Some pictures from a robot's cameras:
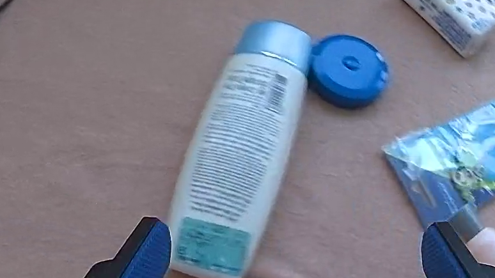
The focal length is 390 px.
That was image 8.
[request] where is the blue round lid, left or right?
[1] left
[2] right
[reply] 2
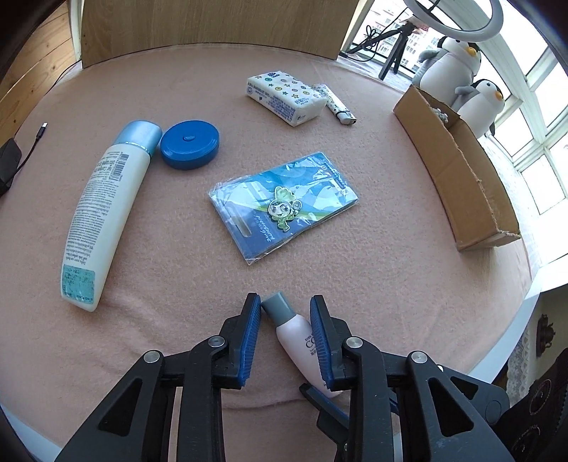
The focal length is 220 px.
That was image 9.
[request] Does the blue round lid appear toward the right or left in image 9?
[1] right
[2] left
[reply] 2
